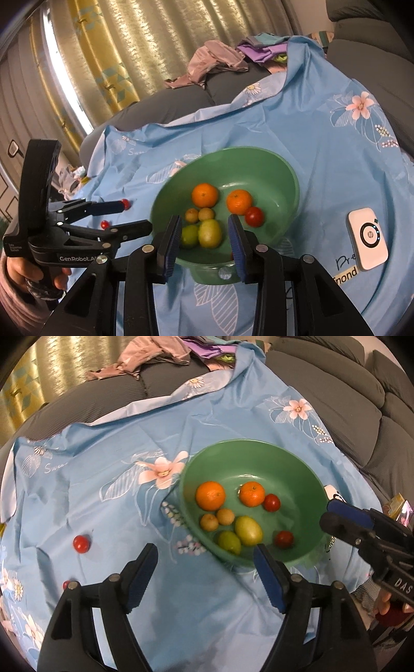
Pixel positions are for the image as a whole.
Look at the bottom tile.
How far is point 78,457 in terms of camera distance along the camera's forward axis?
33.6 centimetres

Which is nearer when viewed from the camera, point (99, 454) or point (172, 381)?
point (99, 454)

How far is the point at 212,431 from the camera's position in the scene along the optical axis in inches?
15.17

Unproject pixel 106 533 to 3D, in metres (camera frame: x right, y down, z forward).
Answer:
(-0.169, 0.048, 0.222)

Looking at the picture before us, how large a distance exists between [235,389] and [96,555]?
0.671 metres

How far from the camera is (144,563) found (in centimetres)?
8.5

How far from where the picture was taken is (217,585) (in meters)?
0.167

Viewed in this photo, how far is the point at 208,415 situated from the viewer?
1.388 feet

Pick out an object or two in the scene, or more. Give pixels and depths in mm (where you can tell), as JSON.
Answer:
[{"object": "grey sofa", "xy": [362, 400]}, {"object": "blue flowered cloth", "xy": [103, 480], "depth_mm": 275}, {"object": "green bowl", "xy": [297, 460], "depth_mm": 222}]

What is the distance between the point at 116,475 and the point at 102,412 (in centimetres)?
27.3

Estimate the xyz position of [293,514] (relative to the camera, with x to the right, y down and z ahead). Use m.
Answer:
(0.145, 0.017, 0.239)

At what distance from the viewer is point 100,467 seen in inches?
12.04

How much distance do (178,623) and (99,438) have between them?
20.34 inches

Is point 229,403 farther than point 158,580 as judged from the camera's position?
Yes

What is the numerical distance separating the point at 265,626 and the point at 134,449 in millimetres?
424

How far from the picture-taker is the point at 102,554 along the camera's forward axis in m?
0.203

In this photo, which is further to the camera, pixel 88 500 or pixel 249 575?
pixel 88 500

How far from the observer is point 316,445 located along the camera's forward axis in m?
0.387
